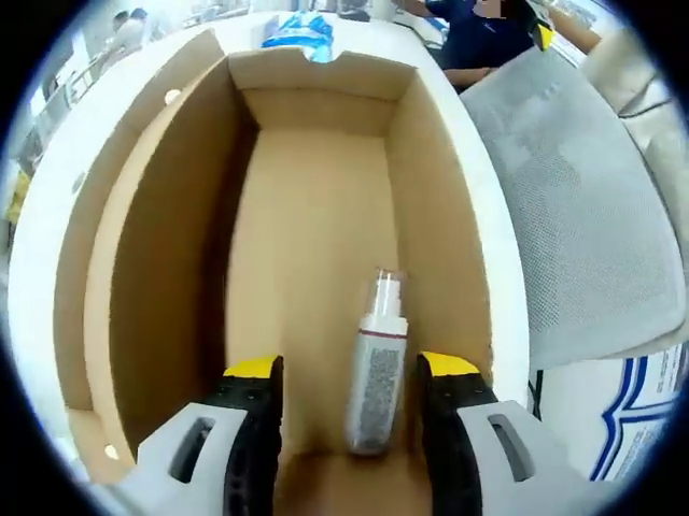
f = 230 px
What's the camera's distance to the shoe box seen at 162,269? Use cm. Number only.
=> 8.7
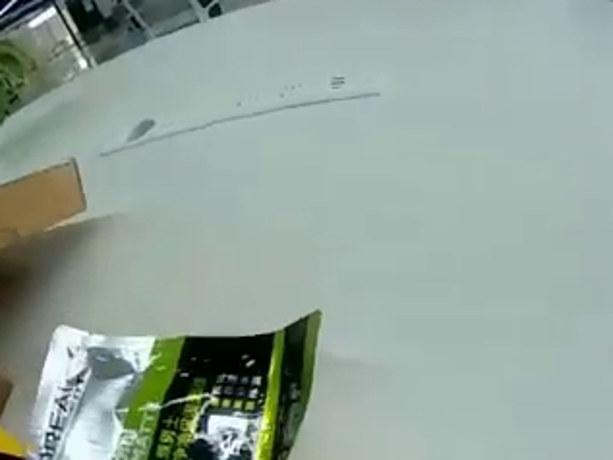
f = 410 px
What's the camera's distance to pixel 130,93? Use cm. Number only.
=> 56.1
